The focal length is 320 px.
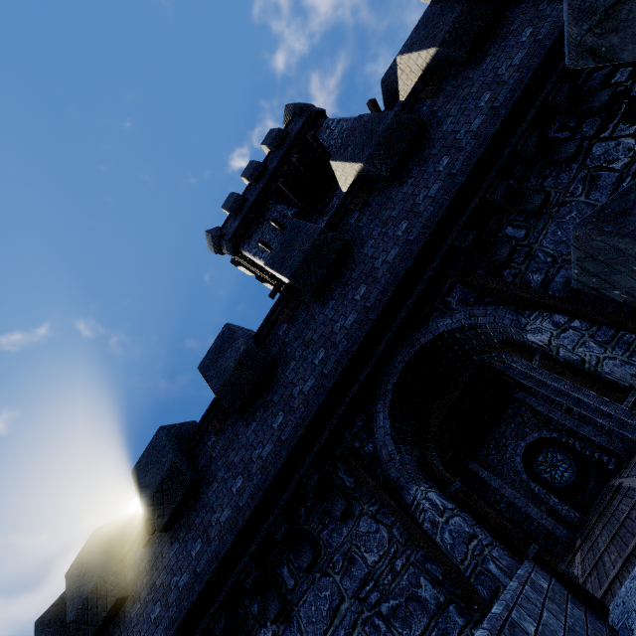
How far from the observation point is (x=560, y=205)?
16.8 ft

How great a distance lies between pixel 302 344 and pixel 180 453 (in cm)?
381

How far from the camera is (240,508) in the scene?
6016 mm

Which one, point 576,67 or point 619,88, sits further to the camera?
point 619,88

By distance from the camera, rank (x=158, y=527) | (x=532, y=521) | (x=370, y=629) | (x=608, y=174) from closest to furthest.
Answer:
(x=370, y=629), (x=608, y=174), (x=158, y=527), (x=532, y=521)

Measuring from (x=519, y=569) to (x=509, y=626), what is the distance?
180cm

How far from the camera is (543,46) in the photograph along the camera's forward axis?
5.88m

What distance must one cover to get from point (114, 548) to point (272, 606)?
4.81m

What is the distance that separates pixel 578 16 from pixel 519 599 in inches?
175

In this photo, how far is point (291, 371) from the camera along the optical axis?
21.5ft

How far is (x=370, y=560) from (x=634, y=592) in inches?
130

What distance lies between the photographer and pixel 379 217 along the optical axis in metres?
6.73

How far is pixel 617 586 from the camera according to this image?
4973 mm

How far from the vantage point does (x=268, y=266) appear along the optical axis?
24.7 feet

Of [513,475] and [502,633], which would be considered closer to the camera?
[502,633]

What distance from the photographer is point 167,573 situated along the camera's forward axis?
21.3 ft

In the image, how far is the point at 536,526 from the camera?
17.1 m

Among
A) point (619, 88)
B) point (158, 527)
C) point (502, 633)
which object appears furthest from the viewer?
point (158, 527)

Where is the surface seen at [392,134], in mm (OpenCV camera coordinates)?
(1588, -3932, 6820)

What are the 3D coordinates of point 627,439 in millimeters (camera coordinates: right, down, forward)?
(15834, 6227, 16266)

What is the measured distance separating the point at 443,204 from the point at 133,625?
10.4 m

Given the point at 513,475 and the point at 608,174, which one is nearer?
the point at 608,174

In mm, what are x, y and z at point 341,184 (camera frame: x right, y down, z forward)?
(627, -3589, 8539)
